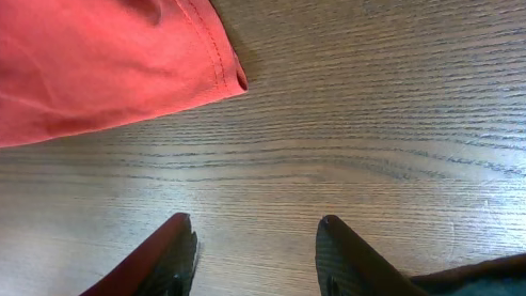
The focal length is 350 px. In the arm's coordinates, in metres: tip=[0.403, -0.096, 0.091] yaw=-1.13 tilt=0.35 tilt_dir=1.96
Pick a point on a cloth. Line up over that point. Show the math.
Cloth: pixel (73, 45)
Spot straight below the gripper: (320, 99)
Gap right in the image ≈ -0.164 m
Gap up in the image ≈ 0.015 m
Image right, in the arm's axes = (cos(yaw), sin(yaw)) = (cos(-1.13), sin(-1.13)) = (0.427, -0.904)
Image up, in the arm's axes = (-sin(yaw), cos(yaw)) = (0.904, 0.427)
Move = gap right · image right + gap up · image up = -0.164 · (0.427, -0.904) + 0.015 · (0.904, 0.427) = (-0.056, 0.155) m
New position = tip + move = (0.403, -0.096) + (-0.056, 0.155) = (0.347, 0.059) m
Distance to move = √((-0.056)² + 0.155²) = 0.165 m
Lined up to begin with (within 0.02 m)? 0.165 ≥ 0.02, so no
